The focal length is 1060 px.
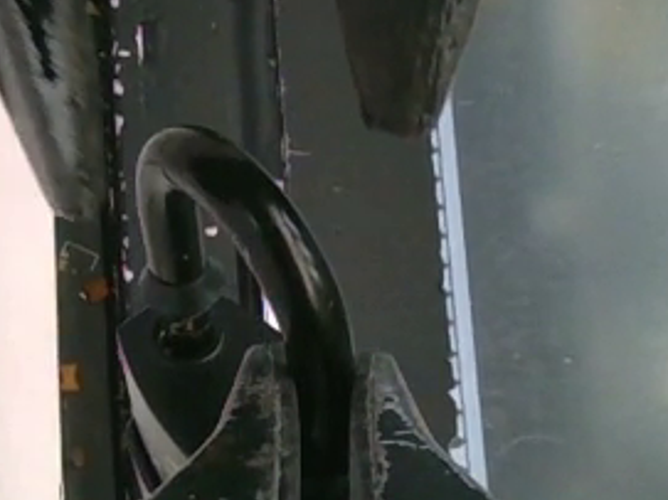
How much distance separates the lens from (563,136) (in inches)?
16.73

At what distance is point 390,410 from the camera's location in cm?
11.4

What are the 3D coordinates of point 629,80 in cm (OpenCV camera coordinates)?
(12.3, -7.1, 43.7)

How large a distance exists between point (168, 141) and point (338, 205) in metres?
0.26

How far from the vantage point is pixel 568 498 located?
0.40m

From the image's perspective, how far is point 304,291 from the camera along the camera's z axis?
12.1 centimetres

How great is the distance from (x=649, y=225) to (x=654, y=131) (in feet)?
0.13

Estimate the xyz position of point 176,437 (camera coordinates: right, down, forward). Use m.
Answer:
(-0.024, 0.028, 0.160)

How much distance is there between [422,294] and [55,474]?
14.6 centimetres

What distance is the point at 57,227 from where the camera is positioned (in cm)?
37.0

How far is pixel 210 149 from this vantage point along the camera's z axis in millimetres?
127

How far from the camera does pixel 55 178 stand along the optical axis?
0.11 metres

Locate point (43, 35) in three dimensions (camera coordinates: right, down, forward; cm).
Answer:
(-2.6, -1.9, 9.6)

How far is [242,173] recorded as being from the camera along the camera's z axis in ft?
0.41

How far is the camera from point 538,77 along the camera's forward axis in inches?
16.78
